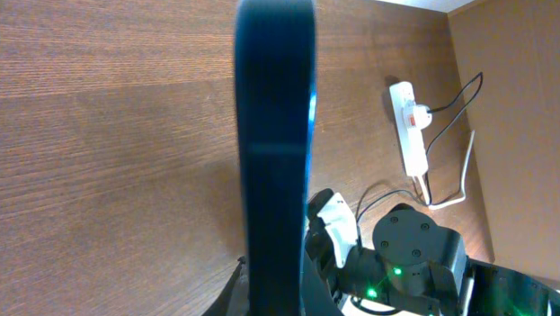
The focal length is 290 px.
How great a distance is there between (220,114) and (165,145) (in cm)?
8.3

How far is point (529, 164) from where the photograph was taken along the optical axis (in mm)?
800

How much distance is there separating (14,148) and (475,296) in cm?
43.1

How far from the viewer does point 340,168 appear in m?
0.518

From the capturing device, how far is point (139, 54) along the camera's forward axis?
1.099ft

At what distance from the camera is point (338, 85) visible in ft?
1.765

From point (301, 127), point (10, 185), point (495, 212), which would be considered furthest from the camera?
point (495, 212)

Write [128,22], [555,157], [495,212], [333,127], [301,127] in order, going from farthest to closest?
[495,212] → [555,157] → [333,127] → [128,22] → [301,127]

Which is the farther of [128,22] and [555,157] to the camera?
[555,157]

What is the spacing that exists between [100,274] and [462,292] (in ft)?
1.125

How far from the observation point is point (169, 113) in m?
0.348

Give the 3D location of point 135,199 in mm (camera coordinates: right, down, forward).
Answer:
(-157, 45, 317)

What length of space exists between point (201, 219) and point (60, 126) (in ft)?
0.574

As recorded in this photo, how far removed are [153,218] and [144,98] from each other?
13.5 cm

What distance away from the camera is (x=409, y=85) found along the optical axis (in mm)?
643

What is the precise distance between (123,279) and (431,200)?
65.9cm

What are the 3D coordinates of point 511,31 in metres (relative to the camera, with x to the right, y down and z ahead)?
(0.625, -0.342, 0.770)

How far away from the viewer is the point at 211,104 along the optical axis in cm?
38.2

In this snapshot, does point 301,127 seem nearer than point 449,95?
Yes

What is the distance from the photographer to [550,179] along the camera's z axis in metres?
0.772

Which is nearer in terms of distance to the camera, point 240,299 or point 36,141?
point 240,299

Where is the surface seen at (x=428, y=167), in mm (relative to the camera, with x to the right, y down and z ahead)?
(366, 22, 713)

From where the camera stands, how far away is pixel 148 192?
12.84 inches
